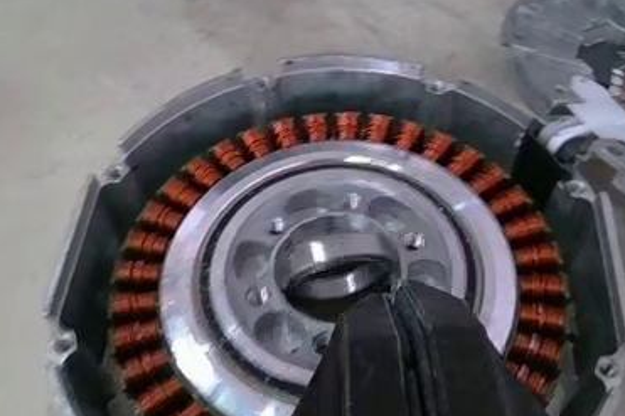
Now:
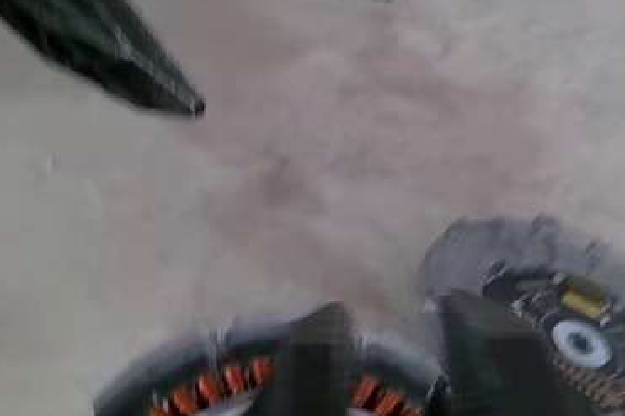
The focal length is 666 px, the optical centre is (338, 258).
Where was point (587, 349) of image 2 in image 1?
out of view
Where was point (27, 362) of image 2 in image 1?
[57, 140]
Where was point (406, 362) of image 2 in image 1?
[489, 112]
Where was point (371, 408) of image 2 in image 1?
[445, 163]
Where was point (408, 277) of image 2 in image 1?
[486, 54]
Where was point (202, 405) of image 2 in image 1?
[248, 157]
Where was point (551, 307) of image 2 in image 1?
out of view
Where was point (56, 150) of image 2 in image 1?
out of view
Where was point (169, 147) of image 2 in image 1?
out of view
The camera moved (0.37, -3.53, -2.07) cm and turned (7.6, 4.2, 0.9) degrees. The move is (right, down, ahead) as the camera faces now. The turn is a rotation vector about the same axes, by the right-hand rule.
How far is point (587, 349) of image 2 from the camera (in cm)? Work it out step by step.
Match in image 1: out of view, so can't triangulate
Estimated depth ≈ 17.4 cm
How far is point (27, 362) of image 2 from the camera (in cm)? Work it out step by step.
Match in image 1: (57, 140)
Lens distortion: small
With the camera's turn undone = (57, 140) rotated by (-7.6, -4.2, -0.9) degrees = (1, 232)
Parallax in y = 232 - 362 = -130 px
Pixels from centre = 232 - 258 = -26 px
Depth = (focal length × move down - pixels from centre × move ahead) / parallax = (666 × (-3.53) - (-26) × (-2.07)) / (-130) = (-2350.98 - 53.82) / (-130) = -2404.8 / (-130) = 18.5 cm
